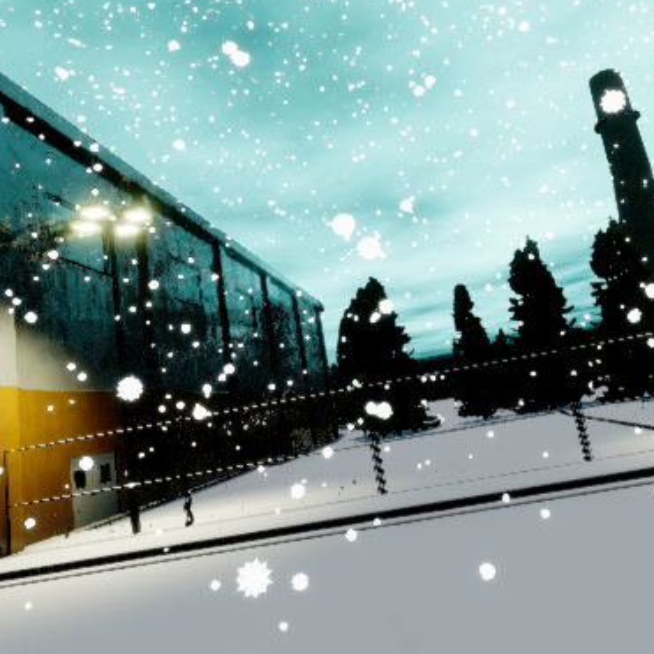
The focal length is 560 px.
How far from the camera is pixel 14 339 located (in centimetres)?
1956

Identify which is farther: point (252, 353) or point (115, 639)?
point (252, 353)

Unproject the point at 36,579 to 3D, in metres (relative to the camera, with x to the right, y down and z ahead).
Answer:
(-6.75, 5.88, 14.48)

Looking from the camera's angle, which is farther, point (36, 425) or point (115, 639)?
point (36, 425)

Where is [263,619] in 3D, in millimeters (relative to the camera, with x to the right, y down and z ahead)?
(-834, 4046, 8281)

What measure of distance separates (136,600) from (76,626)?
44.3 inches

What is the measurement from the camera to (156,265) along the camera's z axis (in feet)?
98.2

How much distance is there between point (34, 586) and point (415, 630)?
1082cm

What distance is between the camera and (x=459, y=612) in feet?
22.9

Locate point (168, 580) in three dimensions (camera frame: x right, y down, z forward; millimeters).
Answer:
(-3053, 4961, 11863)

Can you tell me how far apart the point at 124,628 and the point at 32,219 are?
17.4m

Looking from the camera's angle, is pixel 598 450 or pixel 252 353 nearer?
pixel 598 450

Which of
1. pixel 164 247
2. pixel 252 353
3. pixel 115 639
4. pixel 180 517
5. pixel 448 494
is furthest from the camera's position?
pixel 252 353

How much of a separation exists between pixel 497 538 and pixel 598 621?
4056mm

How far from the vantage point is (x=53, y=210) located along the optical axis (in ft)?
77.4

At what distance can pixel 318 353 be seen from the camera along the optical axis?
6626 centimetres

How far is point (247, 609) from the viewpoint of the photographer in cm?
894

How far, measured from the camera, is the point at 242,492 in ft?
81.4

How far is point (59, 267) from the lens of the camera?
23150 millimetres

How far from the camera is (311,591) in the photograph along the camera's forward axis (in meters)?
9.16

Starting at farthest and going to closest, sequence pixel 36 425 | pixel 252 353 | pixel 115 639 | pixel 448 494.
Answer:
pixel 252 353, pixel 36 425, pixel 448 494, pixel 115 639

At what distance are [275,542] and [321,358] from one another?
178 feet

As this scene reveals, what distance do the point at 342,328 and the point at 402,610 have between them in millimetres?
64022
